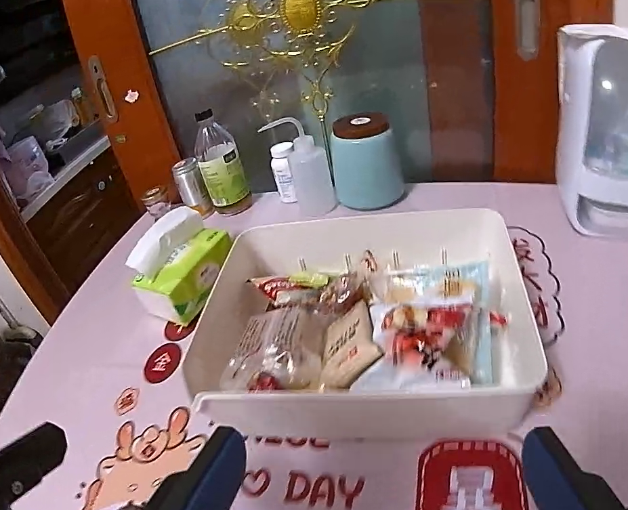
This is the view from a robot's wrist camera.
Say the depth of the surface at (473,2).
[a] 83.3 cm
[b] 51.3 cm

[b] 51.3 cm

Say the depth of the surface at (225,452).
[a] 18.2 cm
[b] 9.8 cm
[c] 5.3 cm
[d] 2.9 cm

[b] 9.8 cm

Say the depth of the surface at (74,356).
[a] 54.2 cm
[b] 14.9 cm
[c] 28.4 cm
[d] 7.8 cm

[a] 54.2 cm

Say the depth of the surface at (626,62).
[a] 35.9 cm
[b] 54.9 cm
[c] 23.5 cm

[a] 35.9 cm

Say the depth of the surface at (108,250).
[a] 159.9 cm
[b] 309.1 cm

[a] 159.9 cm

